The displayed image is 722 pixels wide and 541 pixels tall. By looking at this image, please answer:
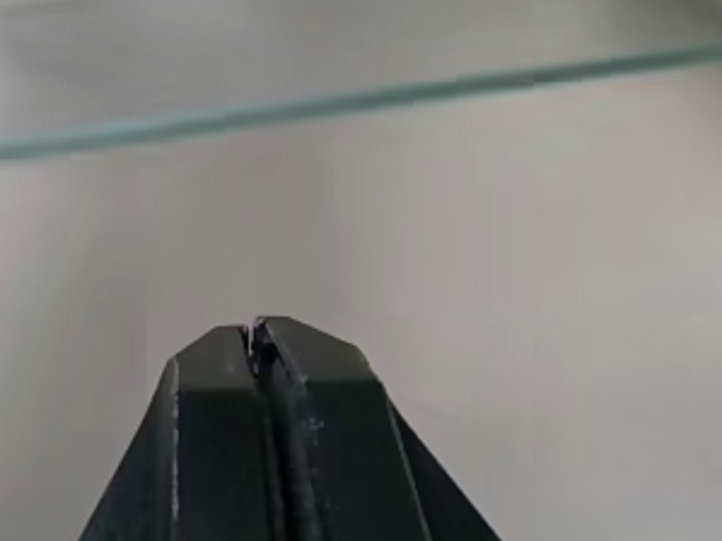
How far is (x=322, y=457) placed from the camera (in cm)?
6.8

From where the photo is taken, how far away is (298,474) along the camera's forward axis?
6.8 cm

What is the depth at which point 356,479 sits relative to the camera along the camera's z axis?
0.067 metres

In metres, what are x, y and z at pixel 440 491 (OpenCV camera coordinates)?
(0.006, 0.016, 0.070)

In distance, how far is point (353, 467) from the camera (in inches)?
2.68

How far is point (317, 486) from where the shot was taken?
0.066 metres

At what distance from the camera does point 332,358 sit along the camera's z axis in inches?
3.18

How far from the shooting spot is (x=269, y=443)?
7.2 cm

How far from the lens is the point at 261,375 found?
8.2 centimetres

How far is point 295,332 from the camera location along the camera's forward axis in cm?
8.8
